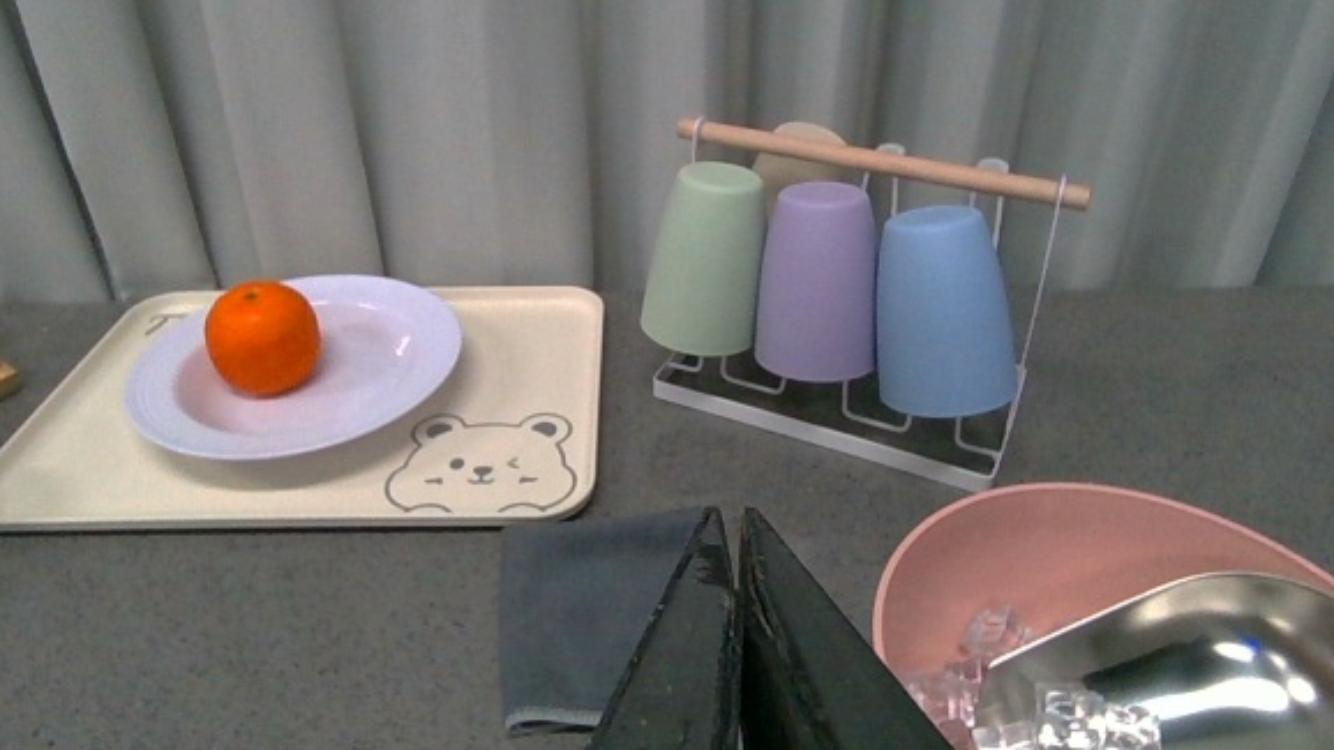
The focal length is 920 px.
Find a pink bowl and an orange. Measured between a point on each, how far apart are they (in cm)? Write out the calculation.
Pink bowl: pixel (1046, 568), depth ~ 41.6 cm
Orange: pixel (264, 340), depth ~ 61.8 cm
Offset across the image ~ 44.8 cm
Depth offset = 61.8 - 41.6 = 20.2 cm
Straight-line distance = sqrt(offset across the image**2 + depth offset**2) = sqrt(44.8**2 + 20.2**2) = 49.1 cm
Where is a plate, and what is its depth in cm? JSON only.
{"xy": [388, 349], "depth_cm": 70.4}
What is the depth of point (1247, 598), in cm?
34.9
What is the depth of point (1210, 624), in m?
0.35
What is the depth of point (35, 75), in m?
0.69
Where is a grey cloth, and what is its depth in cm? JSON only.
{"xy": [573, 617], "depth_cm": 46.6}
